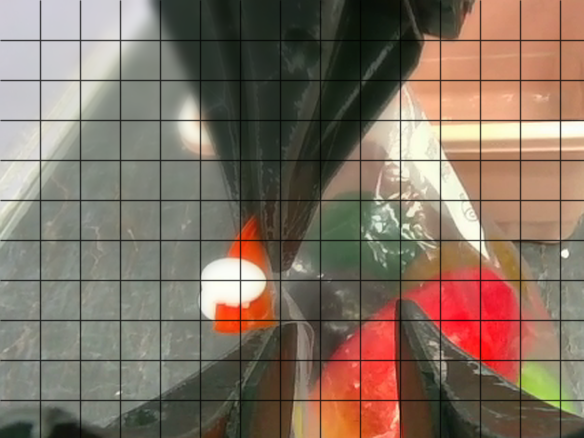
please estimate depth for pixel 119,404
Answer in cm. Roughly 43.1 centimetres.
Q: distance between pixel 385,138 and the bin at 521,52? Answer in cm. Roughly 30.7 centimetres.
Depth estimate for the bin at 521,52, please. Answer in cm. Roughly 45.0 centimetres.
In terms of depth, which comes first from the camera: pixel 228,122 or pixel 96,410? Pixel 228,122.
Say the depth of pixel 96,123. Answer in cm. Roughly 67.5 centimetres.
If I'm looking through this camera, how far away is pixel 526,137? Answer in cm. Roughly 27.5 centimetres.
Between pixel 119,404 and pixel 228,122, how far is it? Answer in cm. Roughly 37.0 centimetres.
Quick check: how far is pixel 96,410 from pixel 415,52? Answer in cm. Roughly 39.8 centimetres.
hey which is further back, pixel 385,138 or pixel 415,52 Pixel 385,138.
